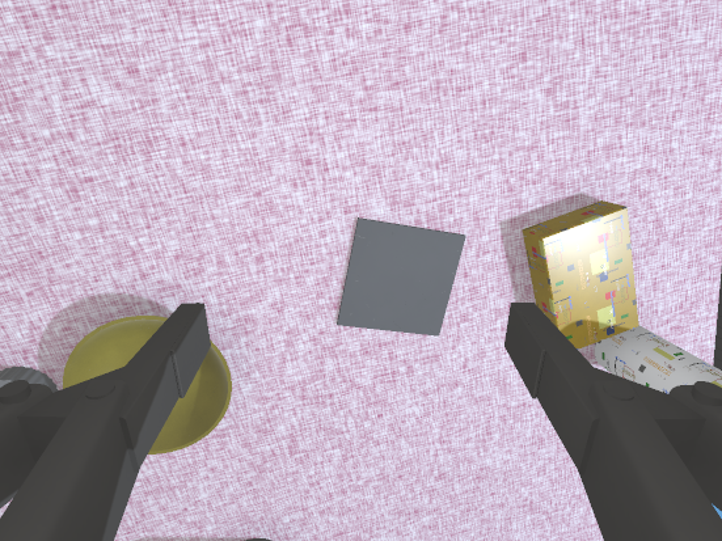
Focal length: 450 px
Query: How far does the camera sit from the box located at column 585, row 273? Roughly is fine.
Result: approximately 385 mm
Query: How far back from the lens is the can located at column 667, row 366? Roughly is fine.
Result: approximately 375 mm
Query: Give me the direct distance from the box located at column 585, row 273 to the tile located at column 399, row 278. Roughly is fine.
Result: approximately 158 mm
